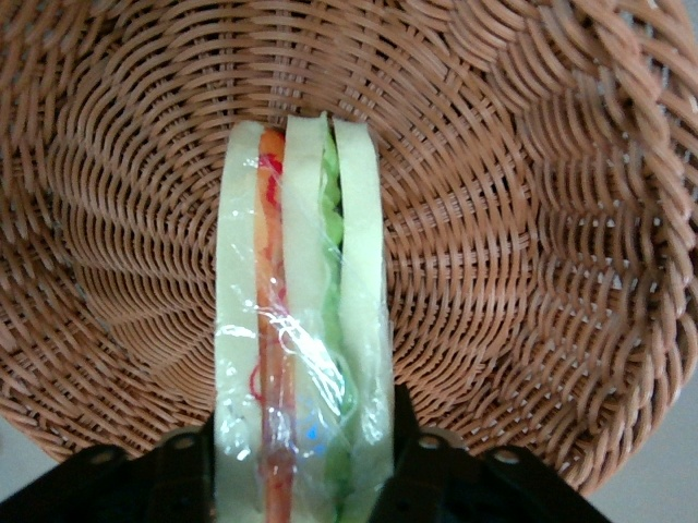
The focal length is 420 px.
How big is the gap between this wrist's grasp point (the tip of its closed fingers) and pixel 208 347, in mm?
78

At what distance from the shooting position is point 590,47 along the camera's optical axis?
10.2 centimetres

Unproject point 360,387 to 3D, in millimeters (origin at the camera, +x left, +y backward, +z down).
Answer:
(-2, -123, 35)

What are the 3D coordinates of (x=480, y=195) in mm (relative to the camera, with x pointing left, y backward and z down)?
(-48, -158, -27)

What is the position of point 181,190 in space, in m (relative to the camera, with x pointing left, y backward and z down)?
(0.071, -0.176, -0.032)

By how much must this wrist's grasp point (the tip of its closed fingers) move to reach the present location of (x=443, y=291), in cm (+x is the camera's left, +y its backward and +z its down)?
(-5.0, -1.0, -4.3)

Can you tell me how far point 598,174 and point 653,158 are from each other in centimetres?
2.0

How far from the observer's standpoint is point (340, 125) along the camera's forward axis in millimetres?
137

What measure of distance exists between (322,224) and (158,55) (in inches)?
3.73

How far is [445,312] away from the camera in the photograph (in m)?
0.177

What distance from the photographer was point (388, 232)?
0.166 metres

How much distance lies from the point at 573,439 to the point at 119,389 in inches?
8.51

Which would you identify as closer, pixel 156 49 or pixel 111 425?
pixel 156 49

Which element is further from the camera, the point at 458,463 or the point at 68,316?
the point at 68,316

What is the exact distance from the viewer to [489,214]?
0.524ft

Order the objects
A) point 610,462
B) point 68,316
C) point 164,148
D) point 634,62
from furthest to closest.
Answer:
point 68,316 > point 164,148 > point 610,462 > point 634,62

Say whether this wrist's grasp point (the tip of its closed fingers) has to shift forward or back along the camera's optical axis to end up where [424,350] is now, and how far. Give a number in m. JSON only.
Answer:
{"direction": "forward", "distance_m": 0.026}

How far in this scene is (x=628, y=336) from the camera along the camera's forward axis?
0.445 ft

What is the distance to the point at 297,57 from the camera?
14.7 centimetres

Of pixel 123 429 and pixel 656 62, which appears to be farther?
pixel 123 429

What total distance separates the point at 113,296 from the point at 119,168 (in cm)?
6.8

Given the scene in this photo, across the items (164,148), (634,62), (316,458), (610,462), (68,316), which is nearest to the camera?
(634,62)

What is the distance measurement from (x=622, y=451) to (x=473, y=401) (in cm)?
6.3

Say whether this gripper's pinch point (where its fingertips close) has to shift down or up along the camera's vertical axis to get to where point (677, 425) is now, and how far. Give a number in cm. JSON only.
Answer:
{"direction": "down", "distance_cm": 2.5}

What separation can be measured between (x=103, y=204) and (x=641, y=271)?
0.208m

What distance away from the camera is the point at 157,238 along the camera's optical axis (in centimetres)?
18.7

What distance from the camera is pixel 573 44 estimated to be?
0.348 feet
